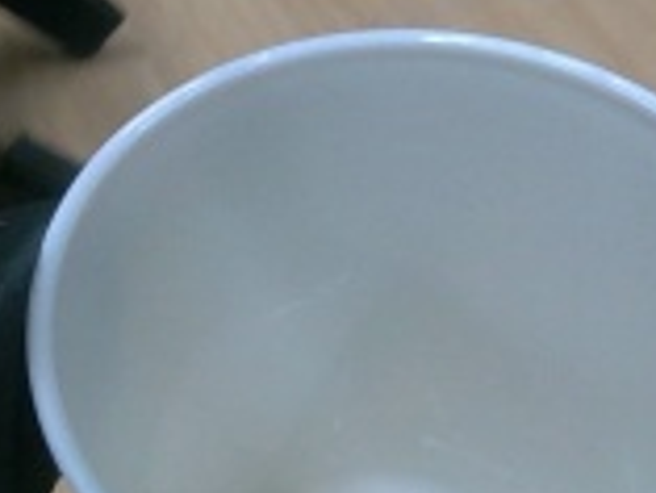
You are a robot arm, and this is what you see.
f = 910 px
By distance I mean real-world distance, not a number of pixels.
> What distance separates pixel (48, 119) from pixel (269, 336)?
Approx. 0.192 m
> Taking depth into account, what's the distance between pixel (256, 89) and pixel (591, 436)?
Approx. 0.064 m
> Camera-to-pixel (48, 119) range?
Approx. 0.292 m
